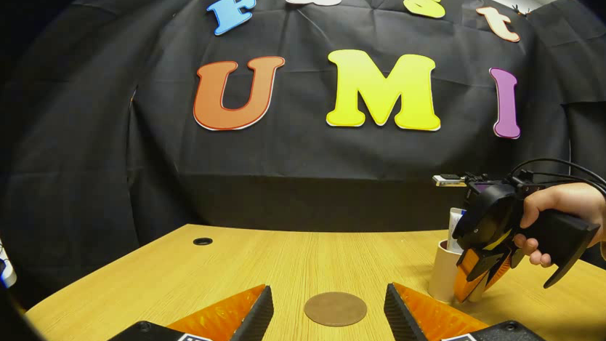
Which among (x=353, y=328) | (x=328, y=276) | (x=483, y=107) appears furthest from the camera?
(x=483, y=107)

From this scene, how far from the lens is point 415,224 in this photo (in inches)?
24.97

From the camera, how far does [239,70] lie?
0.678m

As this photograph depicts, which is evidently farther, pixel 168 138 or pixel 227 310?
pixel 168 138

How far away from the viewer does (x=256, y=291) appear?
13.0 cm

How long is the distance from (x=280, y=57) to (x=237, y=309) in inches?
29.95

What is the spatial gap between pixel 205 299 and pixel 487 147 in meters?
0.853

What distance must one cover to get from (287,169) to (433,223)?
489 millimetres

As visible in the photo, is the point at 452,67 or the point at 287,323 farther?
the point at 452,67

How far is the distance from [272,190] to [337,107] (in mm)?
329

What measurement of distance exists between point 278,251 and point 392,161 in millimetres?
413

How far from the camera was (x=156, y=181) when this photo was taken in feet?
2.154

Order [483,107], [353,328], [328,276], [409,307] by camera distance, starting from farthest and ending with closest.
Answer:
[483,107]
[328,276]
[353,328]
[409,307]

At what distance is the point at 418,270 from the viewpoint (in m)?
0.380

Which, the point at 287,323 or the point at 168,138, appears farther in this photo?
the point at 168,138

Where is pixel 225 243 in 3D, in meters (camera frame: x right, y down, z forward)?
(-0.202, 0.203, 0.542)

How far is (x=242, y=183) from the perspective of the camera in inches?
25.82

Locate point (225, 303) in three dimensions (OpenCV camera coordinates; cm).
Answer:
(-4.8, 8.5, 10.9)

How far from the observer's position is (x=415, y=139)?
2.031 feet

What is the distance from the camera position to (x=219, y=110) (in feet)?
2.191

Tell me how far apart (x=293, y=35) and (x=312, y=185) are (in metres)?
0.582

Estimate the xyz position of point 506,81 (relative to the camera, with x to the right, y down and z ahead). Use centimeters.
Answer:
(68.6, -39.0, 52.0)

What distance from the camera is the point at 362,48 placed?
64.4cm
